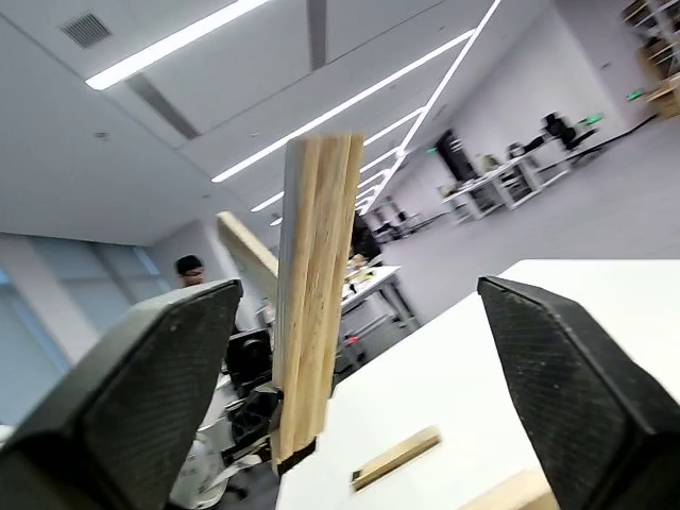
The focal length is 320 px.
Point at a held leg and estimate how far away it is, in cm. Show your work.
Position in the image: (313, 320)
Opposite edges: (274, 299), (340, 306)
Apparent size = √((340 - 274)² + (306 - 299)²) = 66 px
Real size ≈ 4.1 cm
Distance = focal length · real size / apparent size = 320 · 4.1 / 66 = 19.9 cm
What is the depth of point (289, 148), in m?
0.162
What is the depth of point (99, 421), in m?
0.045
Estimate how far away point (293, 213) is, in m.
0.168
